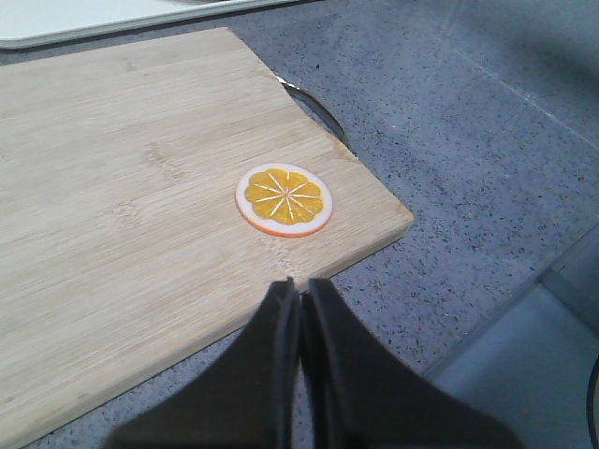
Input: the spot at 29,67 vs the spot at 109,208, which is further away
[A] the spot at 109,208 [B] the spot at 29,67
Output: [B] the spot at 29,67
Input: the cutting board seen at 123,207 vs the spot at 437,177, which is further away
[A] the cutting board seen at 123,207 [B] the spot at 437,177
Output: [B] the spot at 437,177
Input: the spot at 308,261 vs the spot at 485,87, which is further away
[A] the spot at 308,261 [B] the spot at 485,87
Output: [B] the spot at 485,87
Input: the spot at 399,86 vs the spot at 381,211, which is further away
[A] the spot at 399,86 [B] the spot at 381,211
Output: [A] the spot at 399,86
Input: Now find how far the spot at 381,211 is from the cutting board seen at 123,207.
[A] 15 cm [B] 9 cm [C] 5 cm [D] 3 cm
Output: [A] 15 cm
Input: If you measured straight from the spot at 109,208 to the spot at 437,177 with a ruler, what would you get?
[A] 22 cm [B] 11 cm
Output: [A] 22 cm
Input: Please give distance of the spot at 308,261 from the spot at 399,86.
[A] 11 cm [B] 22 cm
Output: [B] 22 cm
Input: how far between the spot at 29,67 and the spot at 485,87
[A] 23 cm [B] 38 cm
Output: [B] 38 cm
